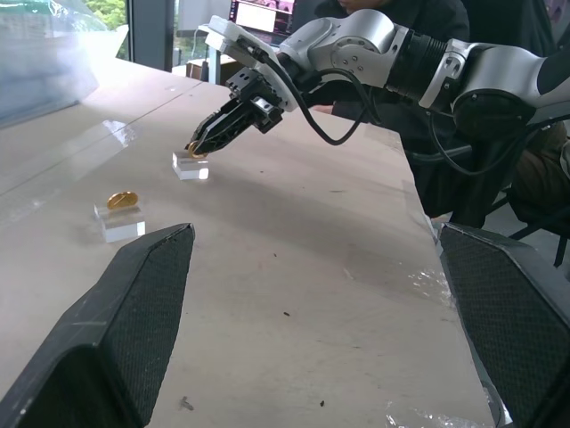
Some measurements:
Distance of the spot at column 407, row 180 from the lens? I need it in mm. ~491 mm
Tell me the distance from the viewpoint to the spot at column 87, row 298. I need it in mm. ~63 mm
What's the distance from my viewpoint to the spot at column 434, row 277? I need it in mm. ~311 mm
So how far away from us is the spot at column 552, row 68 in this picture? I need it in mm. ~282 mm
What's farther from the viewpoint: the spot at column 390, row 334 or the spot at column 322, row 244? the spot at column 322, row 244
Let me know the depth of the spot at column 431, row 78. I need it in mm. ~322 mm
